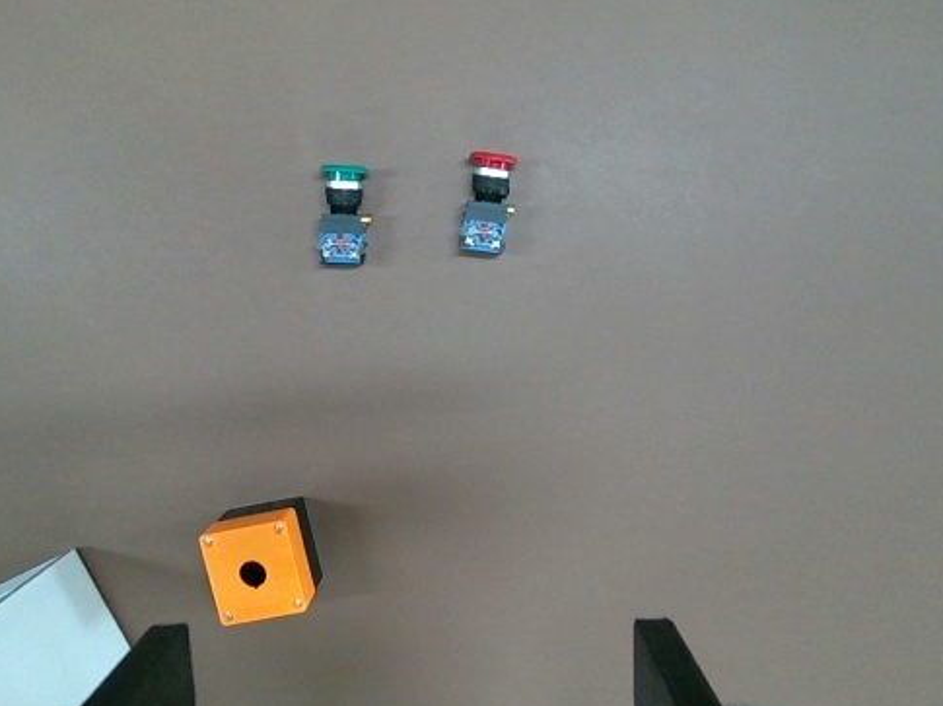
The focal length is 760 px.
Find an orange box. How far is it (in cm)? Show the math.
Pixel: (257, 551)
Edge pixels: (209, 575), (316, 548)
Size in pixels = sqrt((316 - 209)^2 + (575 - 548)^2) = 110 px
True size: about 8.8 cm
Distance = focal length * true size / size in pixels = 760 * 8.8 / 110 = 60.8 cm
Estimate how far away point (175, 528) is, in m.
0.659
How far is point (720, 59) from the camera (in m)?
0.594
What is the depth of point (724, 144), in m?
0.603
